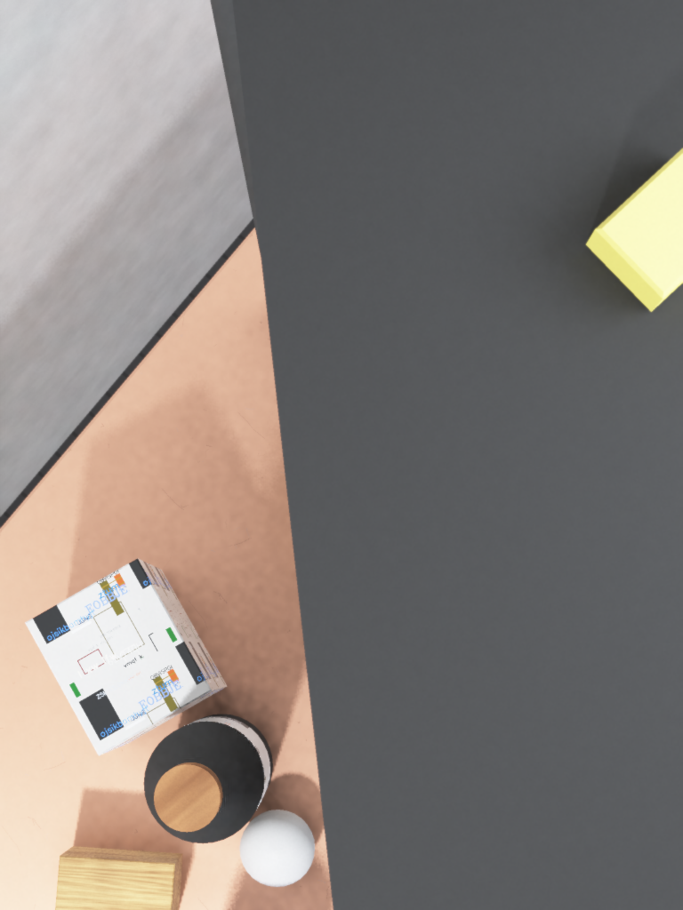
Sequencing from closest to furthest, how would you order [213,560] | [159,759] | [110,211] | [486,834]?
[486,834] < [159,759] < [213,560] < [110,211]

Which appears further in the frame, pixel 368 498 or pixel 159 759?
pixel 159 759

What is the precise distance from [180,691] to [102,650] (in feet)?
0.151

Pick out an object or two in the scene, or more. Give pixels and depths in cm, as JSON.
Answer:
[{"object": "ball", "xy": [277, 848], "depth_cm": 96.4}, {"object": "box", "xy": [125, 655], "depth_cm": 89.5}]

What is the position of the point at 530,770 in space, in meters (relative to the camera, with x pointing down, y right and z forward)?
(0.083, 0.050, 0.458)

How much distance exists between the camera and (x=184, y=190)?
1.646 m

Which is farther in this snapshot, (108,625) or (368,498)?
(108,625)

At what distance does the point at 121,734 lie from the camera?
0.890 metres

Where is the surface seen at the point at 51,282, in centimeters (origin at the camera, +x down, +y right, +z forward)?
(-14.8, -24.9, 148.3)

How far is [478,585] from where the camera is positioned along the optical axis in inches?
18.26

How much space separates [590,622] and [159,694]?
466 millimetres

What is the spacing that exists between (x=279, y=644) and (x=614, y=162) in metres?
0.586

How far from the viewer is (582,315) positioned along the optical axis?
1.550 feet

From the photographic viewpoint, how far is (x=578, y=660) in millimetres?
462

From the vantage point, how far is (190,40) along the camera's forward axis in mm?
1351

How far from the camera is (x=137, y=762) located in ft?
3.319

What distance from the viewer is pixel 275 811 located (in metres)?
0.983

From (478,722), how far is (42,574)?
0.603 metres
